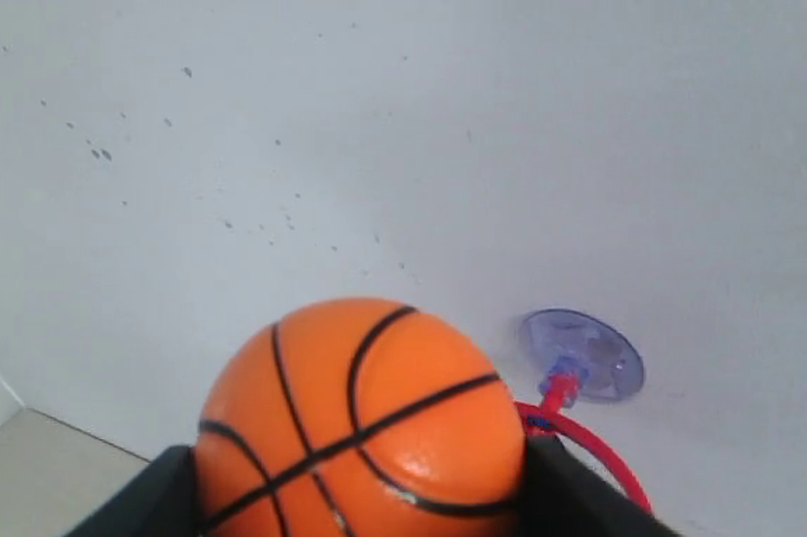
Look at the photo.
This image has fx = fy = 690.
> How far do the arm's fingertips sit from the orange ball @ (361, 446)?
0.025 m
